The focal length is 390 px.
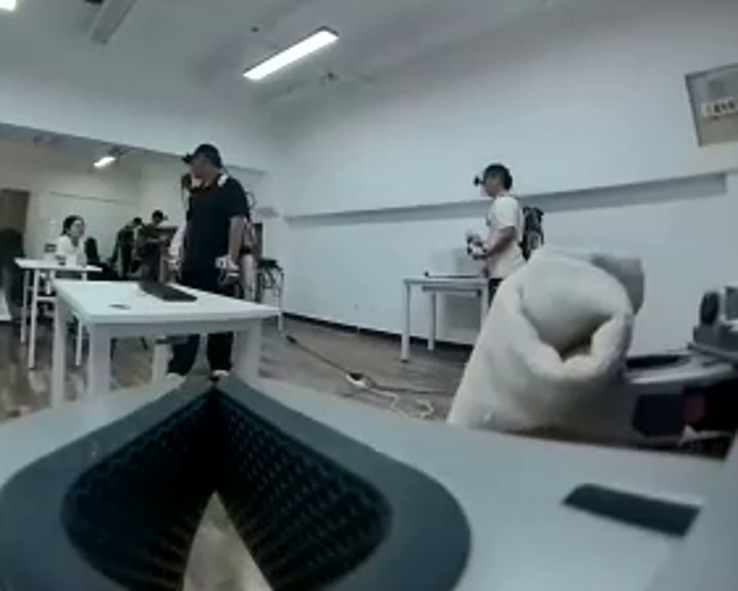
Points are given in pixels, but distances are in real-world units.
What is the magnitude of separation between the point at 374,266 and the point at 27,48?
184.50 inches

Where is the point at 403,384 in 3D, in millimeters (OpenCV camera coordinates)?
(258, 652, 3126)

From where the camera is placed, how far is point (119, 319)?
879 millimetres

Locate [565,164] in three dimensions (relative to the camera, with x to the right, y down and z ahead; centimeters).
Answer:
(176.2, -103.5, 347.5)

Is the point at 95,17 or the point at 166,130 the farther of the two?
the point at 166,130

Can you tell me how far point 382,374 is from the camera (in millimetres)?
3387

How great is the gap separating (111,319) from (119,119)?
3.945 meters

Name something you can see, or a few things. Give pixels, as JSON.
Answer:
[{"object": "cloth", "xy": [550, 342]}]

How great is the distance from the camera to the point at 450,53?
3859mm

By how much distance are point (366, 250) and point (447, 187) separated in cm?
125.5

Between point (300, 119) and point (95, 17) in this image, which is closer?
point (95, 17)

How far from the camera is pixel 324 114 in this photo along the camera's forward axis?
16.073ft

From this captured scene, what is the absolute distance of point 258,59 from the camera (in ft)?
13.371

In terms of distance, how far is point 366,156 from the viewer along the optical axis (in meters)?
4.626

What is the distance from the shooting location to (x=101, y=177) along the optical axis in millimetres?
4843

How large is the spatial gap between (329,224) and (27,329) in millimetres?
3739

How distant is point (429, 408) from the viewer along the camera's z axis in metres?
2.675

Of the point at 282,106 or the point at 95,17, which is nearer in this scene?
the point at 95,17
